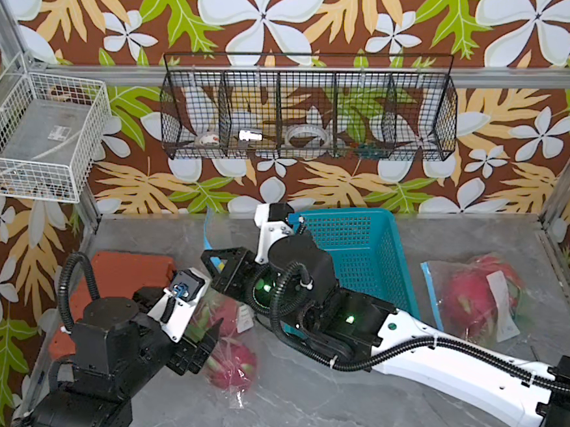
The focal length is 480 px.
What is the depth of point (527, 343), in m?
0.995
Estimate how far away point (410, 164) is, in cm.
113.9
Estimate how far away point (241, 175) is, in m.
1.170
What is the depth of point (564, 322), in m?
1.036
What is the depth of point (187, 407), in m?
0.921
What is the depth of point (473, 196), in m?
1.219
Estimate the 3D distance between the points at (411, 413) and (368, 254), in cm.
39.3
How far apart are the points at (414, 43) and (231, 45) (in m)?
0.349
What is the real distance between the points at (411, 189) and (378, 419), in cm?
58.2
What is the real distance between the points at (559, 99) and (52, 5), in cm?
100.8
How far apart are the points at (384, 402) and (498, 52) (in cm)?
71.1
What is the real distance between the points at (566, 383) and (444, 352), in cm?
11.6
